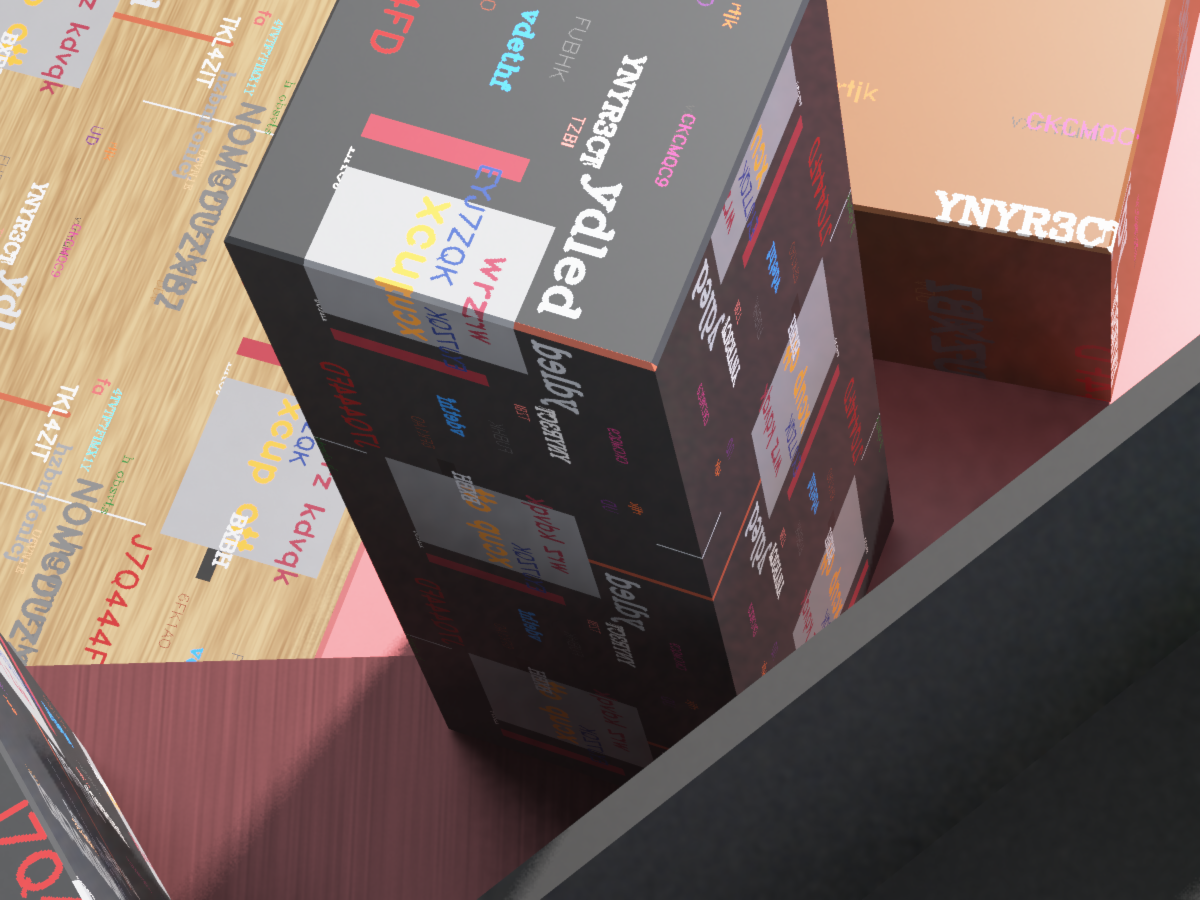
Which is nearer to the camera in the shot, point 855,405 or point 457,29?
point 457,29

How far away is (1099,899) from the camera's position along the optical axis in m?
0.702

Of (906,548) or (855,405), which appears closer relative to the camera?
(855,405)

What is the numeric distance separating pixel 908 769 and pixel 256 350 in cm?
117.8

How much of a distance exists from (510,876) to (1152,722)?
17.1 cm

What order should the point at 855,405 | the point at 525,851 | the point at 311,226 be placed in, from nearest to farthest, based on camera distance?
the point at 311,226
the point at 855,405
the point at 525,851

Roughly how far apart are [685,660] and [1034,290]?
0.387ft

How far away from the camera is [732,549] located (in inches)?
24.04

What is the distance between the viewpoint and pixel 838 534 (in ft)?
2.269

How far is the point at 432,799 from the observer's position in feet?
2.395

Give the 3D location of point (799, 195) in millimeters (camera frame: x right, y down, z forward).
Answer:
(31, -40, 582)

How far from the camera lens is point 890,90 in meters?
0.708

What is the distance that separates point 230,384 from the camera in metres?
1.814

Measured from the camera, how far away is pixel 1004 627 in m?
0.643

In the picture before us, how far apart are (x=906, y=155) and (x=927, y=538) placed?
8.3 cm

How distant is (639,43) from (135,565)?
1.255m

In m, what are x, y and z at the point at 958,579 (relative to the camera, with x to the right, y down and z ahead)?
(0.059, 0.021, 0.610)

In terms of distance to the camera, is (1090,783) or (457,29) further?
(1090,783)

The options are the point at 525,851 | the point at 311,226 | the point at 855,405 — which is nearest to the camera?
the point at 311,226

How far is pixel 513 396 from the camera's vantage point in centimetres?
55.9

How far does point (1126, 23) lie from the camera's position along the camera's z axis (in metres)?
0.708

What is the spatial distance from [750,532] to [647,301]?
9.5 cm

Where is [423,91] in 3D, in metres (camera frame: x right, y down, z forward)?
(-0.026, -0.053, 0.552)
